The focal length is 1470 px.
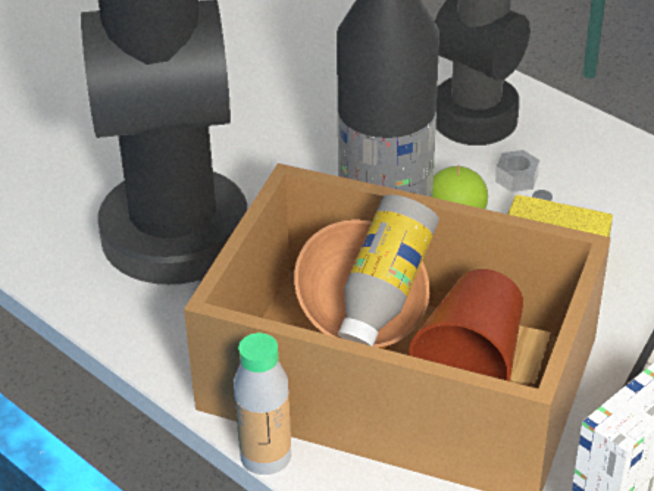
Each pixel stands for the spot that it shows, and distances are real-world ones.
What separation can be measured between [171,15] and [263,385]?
31.9cm

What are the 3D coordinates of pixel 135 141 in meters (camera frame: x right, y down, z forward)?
(-0.169, -0.092, 1.301)

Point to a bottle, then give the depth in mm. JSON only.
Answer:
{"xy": [388, 81], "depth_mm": 1242}

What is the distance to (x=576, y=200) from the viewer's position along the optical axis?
4.771 ft

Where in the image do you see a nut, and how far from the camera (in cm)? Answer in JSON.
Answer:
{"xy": [518, 171], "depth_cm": 145.8}

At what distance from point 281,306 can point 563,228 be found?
0.888 ft

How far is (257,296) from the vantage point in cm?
130.6

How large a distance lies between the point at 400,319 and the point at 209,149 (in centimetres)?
24.9

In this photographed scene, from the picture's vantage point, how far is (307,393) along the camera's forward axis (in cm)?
118.5

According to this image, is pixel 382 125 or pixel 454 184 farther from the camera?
pixel 454 184

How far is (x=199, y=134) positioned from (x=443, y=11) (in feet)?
1.007

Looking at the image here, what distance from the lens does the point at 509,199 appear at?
4.782ft

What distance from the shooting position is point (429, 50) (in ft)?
4.073

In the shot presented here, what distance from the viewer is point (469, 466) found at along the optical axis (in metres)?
1.171

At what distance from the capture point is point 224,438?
4.034 feet

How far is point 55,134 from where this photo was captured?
155.0 cm

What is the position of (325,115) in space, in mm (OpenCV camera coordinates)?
(-2, -138, 1566)
